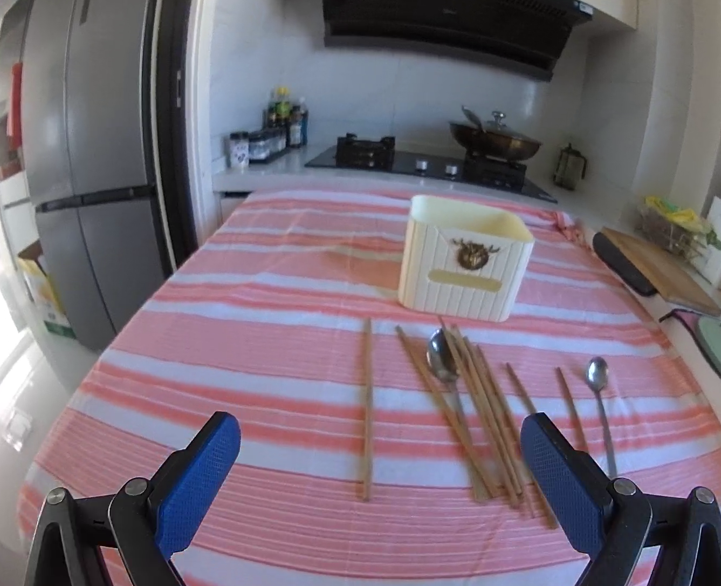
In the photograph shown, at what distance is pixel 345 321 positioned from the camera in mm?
409

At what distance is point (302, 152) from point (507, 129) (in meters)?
0.70

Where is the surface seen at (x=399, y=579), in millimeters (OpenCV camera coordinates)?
(24, 196, 165)

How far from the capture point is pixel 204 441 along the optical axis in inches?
3.40

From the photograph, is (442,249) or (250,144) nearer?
(442,249)

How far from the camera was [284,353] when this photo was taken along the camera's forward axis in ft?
1.17

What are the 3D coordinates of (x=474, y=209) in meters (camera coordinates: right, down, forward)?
(0.168, -0.127, 0.466)

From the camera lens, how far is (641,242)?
0.61 m

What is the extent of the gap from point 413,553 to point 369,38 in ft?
4.48

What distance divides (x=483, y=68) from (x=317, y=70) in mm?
655

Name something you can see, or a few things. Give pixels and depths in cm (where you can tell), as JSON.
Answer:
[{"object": "cream utensil holder", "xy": [466, 257], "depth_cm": 38.0}, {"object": "fridge", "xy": [86, 178]}, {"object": "pink striped tablecloth", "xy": [275, 340], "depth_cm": 37.2}]

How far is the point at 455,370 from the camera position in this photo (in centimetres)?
33.5

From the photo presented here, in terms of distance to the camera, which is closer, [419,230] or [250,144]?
[419,230]

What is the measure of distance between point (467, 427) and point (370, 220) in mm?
495

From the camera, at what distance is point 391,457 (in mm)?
257

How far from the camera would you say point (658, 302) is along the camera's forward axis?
0.43 meters

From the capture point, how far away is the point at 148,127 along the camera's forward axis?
0.69 m

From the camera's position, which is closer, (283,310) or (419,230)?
(419,230)
